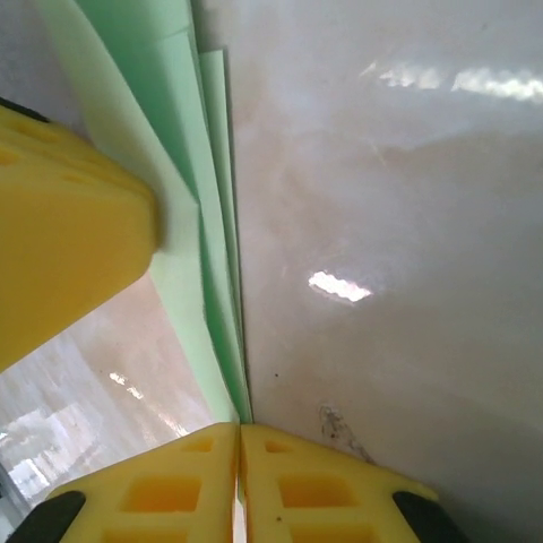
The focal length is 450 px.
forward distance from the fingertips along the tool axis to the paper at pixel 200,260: 0.9 cm
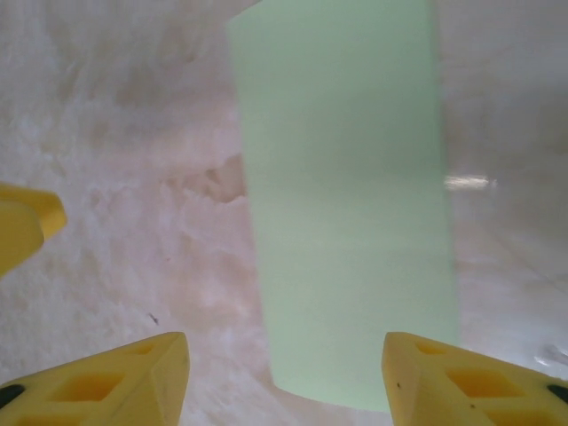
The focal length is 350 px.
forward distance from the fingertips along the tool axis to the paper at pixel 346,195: 8.0 cm
